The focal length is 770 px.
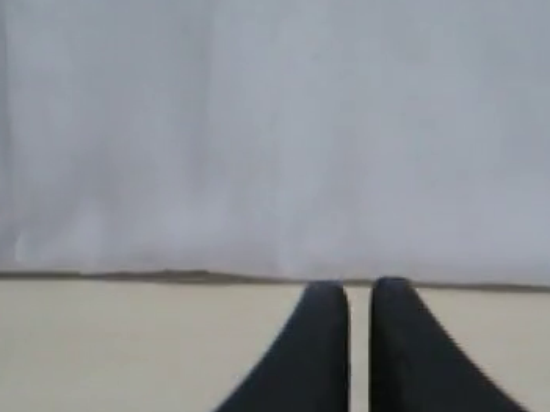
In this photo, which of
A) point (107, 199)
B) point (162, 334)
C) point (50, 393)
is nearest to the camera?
point (50, 393)

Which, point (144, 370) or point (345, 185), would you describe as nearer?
point (144, 370)

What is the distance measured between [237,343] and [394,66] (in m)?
0.262

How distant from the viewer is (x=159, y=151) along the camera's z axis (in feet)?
2.346

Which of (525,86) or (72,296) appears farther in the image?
(72,296)

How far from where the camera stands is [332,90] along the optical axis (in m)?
0.656

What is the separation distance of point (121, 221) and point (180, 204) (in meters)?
0.064

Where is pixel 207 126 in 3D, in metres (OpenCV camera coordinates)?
(-0.060, -0.072, 0.696)

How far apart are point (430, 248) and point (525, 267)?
8.4 centimetres

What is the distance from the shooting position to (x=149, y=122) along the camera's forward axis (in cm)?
70.8

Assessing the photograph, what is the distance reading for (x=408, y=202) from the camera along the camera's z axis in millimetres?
675

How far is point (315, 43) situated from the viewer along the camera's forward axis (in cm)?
64.6

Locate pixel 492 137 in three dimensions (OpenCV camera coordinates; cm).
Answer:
(18.3, -5.8, 63.8)

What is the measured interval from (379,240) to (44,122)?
329 millimetres

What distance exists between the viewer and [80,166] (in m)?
0.740

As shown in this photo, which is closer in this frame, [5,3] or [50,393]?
[50,393]

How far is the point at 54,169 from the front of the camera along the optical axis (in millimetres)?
747

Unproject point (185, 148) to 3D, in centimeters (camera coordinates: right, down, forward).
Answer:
(-8.1, -5.3, 70.8)

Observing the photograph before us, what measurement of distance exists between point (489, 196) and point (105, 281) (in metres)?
0.376

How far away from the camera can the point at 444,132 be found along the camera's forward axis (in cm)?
64.6

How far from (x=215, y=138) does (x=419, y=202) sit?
0.191 meters

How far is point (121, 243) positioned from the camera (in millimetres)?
757

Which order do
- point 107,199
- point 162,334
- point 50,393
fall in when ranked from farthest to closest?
1. point 107,199
2. point 162,334
3. point 50,393
